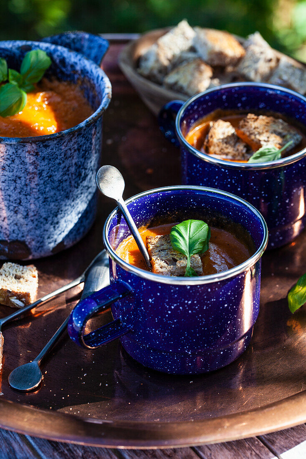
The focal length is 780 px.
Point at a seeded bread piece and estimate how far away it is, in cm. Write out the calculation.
Position in the image: (266, 132)
Opposite edges: (237, 127), (301, 137)
Size in pixels = √((301 − 237)² + (137 − 127)²) = 65 px
True size ≈ 4.2 cm
Distance = focal length × true size ÷ size in pixels = 780 × 4.2 ÷ 65 = 50.4 cm
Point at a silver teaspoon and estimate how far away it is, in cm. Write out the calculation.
Position in the image: (33, 368)
Opposite edges: (18, 389), (107, 255)
Size in pixels = √((107 − 18)² + (389 − 255)²) = 161 px
True size ≈ 9.0 cm
Distance = focal length × true size ÷ size in pixels = 780 × 9.0 ÷ 161 = 43.6 cm
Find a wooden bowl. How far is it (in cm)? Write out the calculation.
Position in the image: (140, 81)
Opposite edges: (133, 41), (158, 112)
Size in pixels = √((158 − 133)² + (112 − 41)²) = 75 px
True size ≈ 5.9 cm
Distance = focal length × true size ÷ size in pixels = 780 × 5.9 ÷ 75 = 61.4 cm
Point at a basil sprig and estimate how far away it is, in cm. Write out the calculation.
Position in the image: (190, 240)
Opposite edges: (187, 276), (192, 220)
Size in pixels = √((192 − 187)² + (276 − 220)²) = 56 px
True size ≈ 3.0 cm
Distance = focal length × true size ÷ size in pixels = 780 × 3.0 ÷ 56 = 41.8 cm
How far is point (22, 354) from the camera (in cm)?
43.5
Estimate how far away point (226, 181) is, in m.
0.465
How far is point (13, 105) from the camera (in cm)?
48.1
